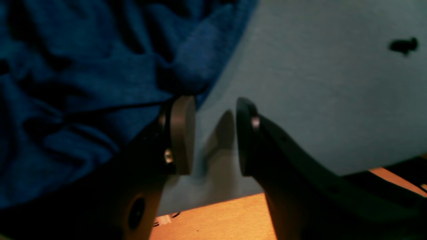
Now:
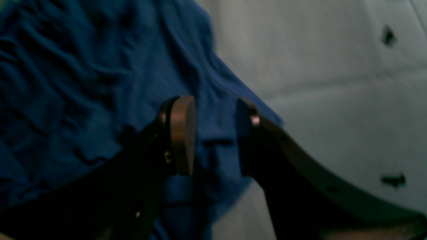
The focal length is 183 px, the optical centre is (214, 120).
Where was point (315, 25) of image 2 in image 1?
out of view
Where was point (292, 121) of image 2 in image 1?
out of view
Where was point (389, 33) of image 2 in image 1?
out of view
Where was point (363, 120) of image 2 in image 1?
out of view
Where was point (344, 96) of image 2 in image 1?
out of view
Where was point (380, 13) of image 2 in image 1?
out of view
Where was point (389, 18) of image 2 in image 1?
out of view
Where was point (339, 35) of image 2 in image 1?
out of view
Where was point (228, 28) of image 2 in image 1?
out of view
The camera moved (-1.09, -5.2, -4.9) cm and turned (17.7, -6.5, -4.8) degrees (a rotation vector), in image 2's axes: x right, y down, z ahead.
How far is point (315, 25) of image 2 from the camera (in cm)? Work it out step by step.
Match in image 1: out of view, so can't triangulate
Depth by eye ≈ 19.6 cm
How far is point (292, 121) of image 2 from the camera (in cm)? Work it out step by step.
Match in image 1: out of view, so can't triangulate
Depth by eye ≈ 17.9 cm
